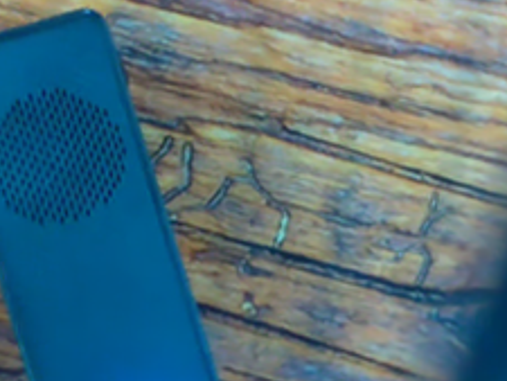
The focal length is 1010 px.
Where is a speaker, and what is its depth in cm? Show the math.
Pixel: (32, 80)
Edge pixels: (3, 289), (173, 236)
Size in the image = √((173 − 3)² + (289 − 236)²) = 178 px
Actual size ≈ 5.8 cm
Depth = focal length × actual size ÷ size in the image = 1010 × 5.8 ÷ 178 = 32.9 cm
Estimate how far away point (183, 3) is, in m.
0.392
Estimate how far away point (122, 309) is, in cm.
33.2
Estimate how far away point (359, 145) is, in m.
0.394
